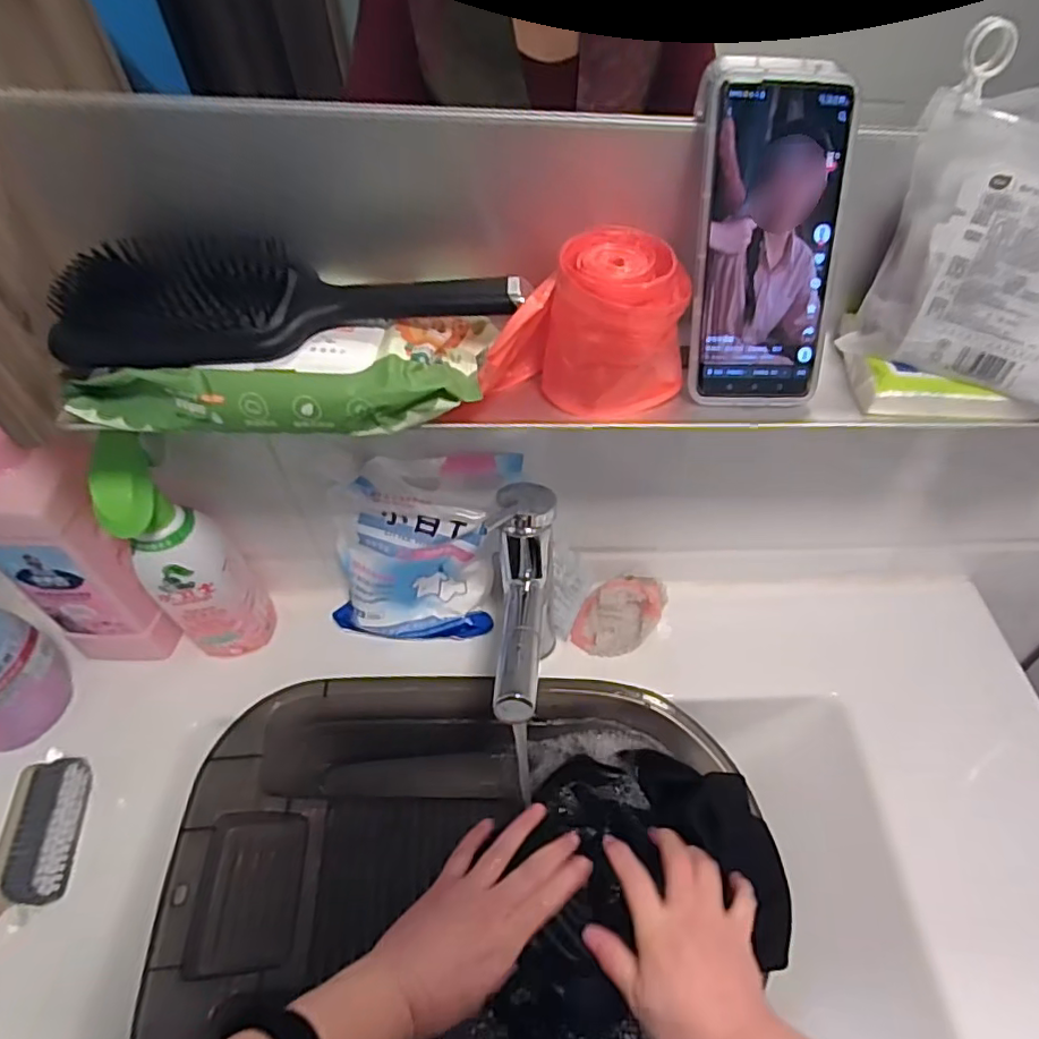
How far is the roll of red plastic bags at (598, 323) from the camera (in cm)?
37.1
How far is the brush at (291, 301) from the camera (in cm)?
37.3
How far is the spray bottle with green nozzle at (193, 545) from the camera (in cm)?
53.1
